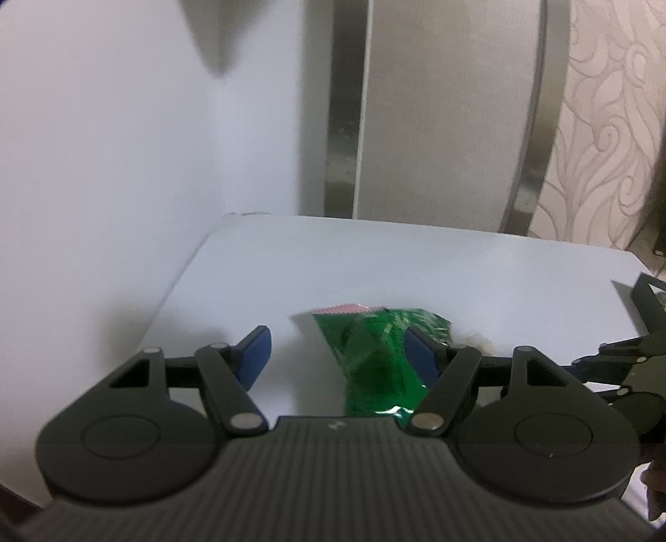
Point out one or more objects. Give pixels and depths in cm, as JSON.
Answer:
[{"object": "white wall", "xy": [104, 167], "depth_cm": 22.7}]

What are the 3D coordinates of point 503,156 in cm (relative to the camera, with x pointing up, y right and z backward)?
(16.4, 26.9, -43.5)

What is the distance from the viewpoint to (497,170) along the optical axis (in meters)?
0.45

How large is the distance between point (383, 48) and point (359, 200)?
0.818ft

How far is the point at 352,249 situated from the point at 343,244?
0.048 ft

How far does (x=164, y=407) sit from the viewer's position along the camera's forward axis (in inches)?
2.32

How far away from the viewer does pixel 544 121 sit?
38.3 cm

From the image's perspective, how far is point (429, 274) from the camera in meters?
0.34

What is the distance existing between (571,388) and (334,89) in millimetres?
439

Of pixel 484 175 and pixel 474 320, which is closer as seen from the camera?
pixel 474 320

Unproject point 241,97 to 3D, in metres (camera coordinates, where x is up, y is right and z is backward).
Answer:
(0.268, -0.163, -0.452)

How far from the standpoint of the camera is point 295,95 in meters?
0.45

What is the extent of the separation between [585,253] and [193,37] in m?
0.71

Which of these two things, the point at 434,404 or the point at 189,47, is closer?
the point at 434,404

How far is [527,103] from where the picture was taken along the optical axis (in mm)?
379

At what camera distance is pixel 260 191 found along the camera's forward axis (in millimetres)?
547

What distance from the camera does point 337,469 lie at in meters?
0.05

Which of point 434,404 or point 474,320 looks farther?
point 474,320
